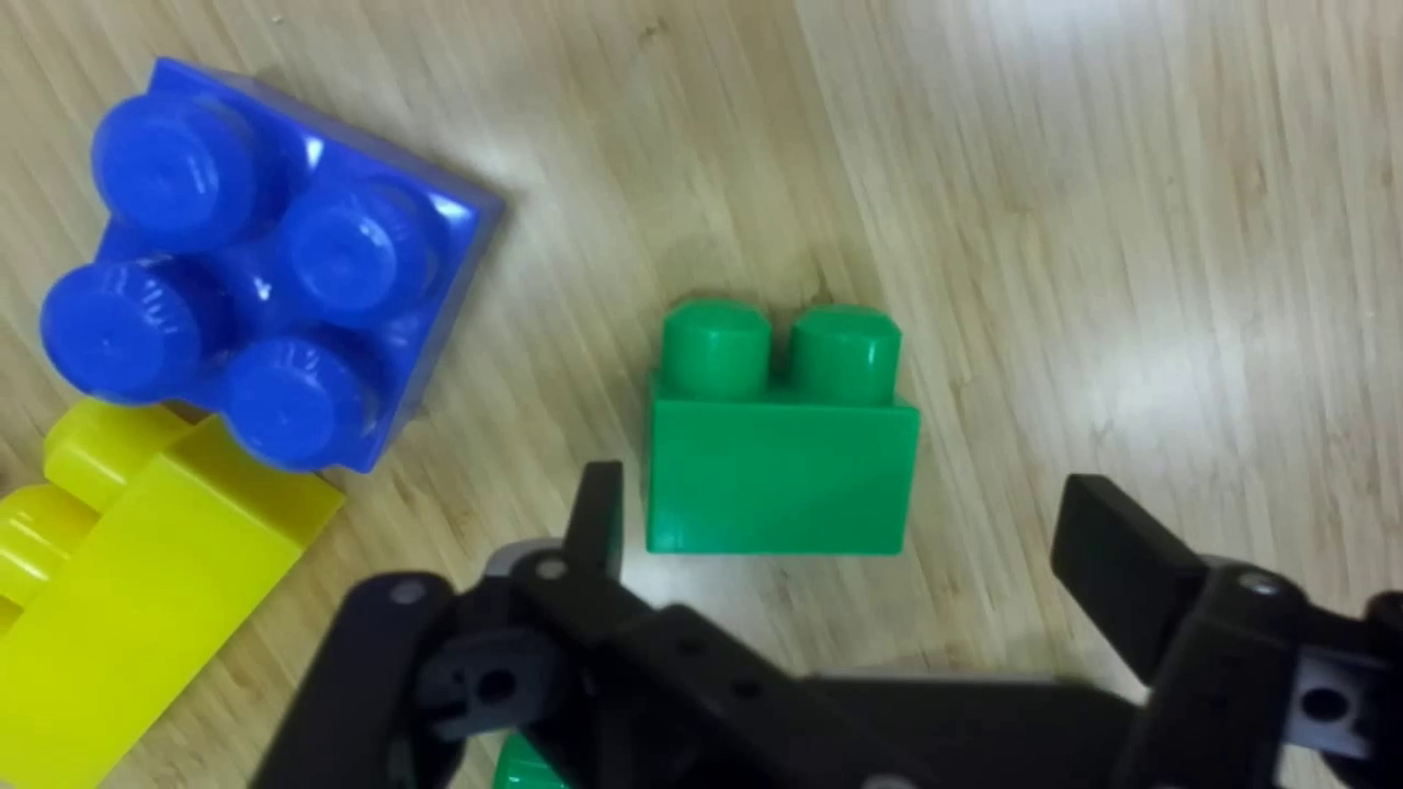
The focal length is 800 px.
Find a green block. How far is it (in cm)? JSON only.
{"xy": [780, 472], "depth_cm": 18.5}
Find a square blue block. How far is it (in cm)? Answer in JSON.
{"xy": [273, 264], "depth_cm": 15.2}
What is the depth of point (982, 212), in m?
0.205
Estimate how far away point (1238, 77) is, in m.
0.203
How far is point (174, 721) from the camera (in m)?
0.224
